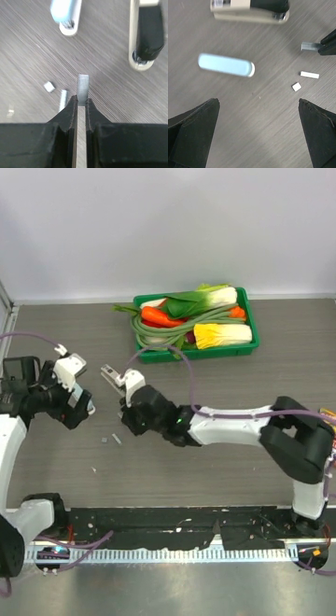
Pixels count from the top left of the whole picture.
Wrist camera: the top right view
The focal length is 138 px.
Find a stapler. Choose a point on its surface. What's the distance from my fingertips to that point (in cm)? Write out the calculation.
Where the fingertips would meet: at (258, 101), depth ≈ 14.9 cm
Stapler: at (250, 15), depth ≈ 28.3 cm
Forward = object depth - fingertip depth = 28.3 - 14.9 = 13.4 cm
Right of the fingertips ≈ -1.9 cm
Down from the fingertips ≈ -16.1 cm
Straight-line distance = √(forward² + right² + down²) = √(13.4² + (-1.9)² + (-16.1)²) = 21.0 cm
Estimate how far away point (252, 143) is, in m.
0.299
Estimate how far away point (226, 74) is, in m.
0.293
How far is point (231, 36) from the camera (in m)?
0.287
